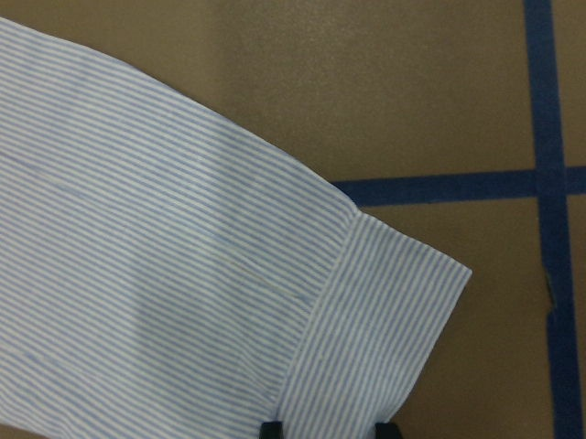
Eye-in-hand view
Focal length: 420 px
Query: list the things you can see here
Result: striped fabric, brown surface, dark blue lines, gripper tips
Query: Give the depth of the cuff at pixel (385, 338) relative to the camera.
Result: ~5.9 inches.
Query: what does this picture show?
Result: a pale striped piece of fabric, which looks like part of a garment, lies on a brown surface marked with dark blue lines.
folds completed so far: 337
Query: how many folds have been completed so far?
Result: 337 folds
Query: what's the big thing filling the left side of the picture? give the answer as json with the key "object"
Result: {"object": "striped cloth"}
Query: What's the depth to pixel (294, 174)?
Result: ~6.2 inches.
